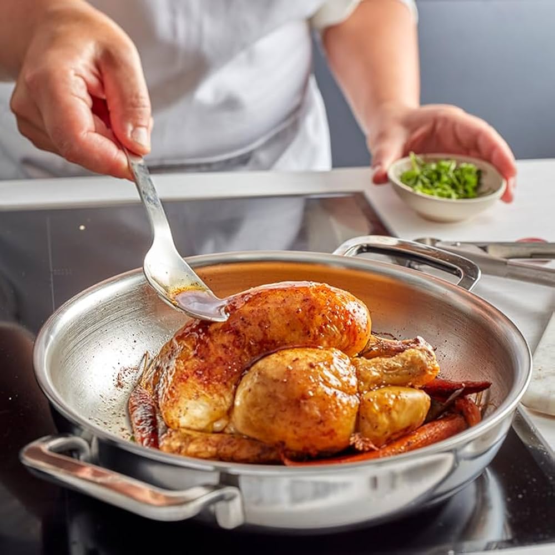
The small white ceramic bowl near (448, 205) is at a depth of 1085 millimetres.
Measured from the camera, pixel (282, 323) is 734 millimetres away.
Comparing pixel (225, 43) and pixel (550, 375), the smaller distance from the camera belongs to pixel (550, 375).
The distance from the small white ceramic bowl near (448, 205) to pixel (111, 155) is 300 millimetres.
